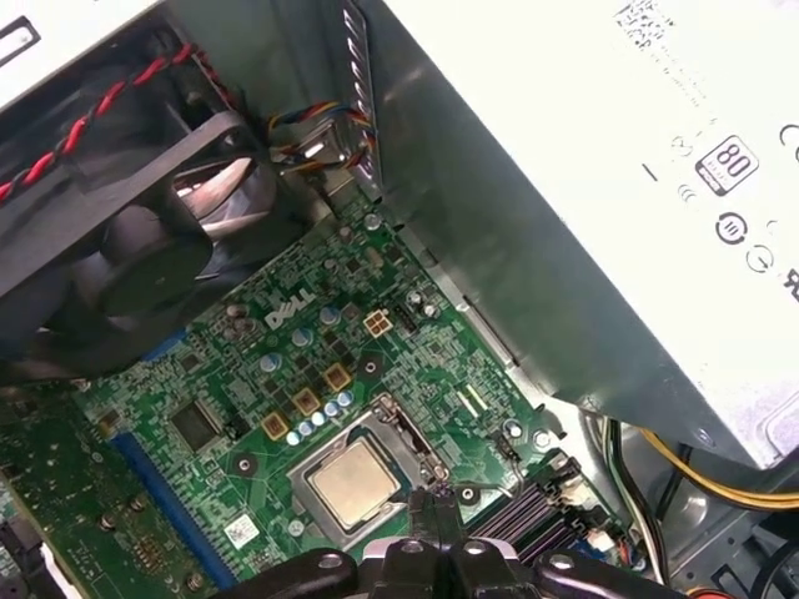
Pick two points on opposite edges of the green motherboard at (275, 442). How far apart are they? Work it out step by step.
Physical size ≈ 17.9 cm
Endpoints: (75, 577), (462, 317)
Apparent size = √((462 - 75)² + (577 - 317)²) = 466 px
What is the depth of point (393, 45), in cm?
11.4
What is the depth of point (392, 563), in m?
0.100
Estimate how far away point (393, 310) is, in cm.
23.4
